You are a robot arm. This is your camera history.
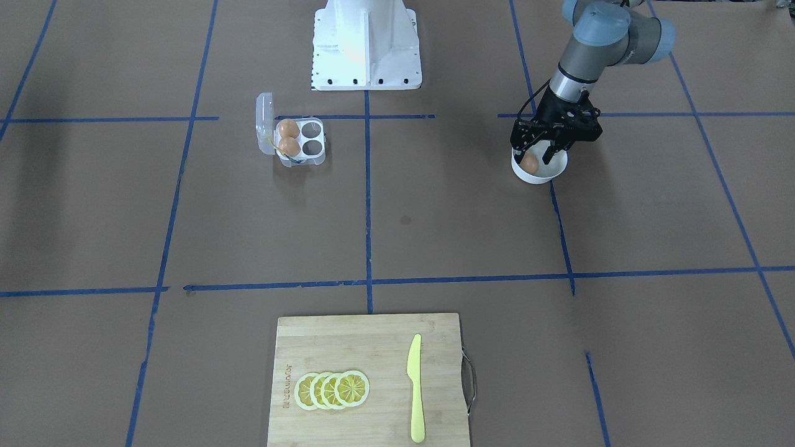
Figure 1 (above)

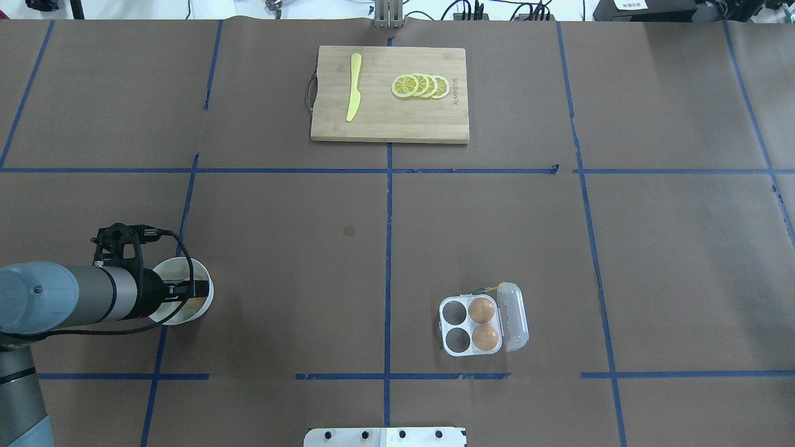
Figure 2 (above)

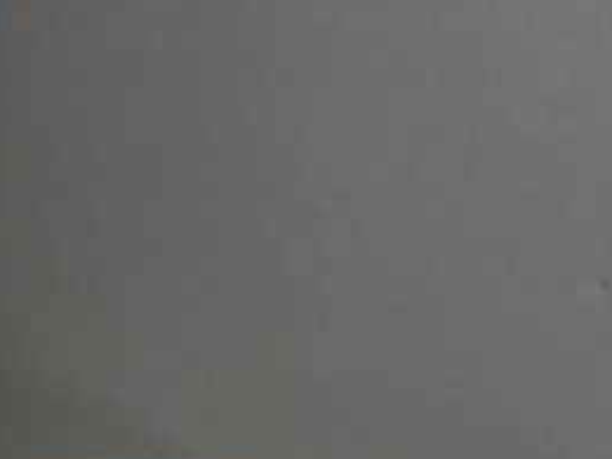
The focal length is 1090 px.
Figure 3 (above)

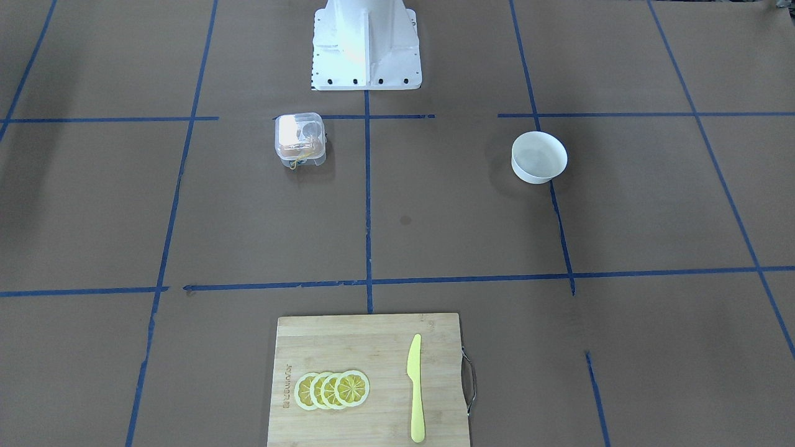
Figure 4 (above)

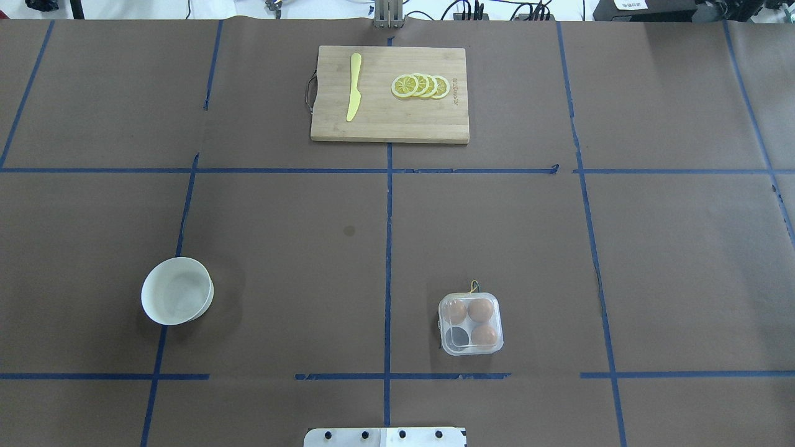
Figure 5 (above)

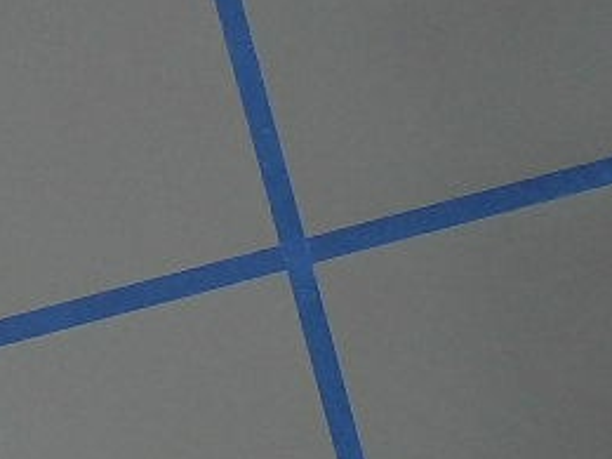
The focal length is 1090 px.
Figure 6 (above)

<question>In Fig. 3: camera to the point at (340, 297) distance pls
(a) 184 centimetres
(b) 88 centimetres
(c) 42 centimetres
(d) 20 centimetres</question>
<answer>d</answer>
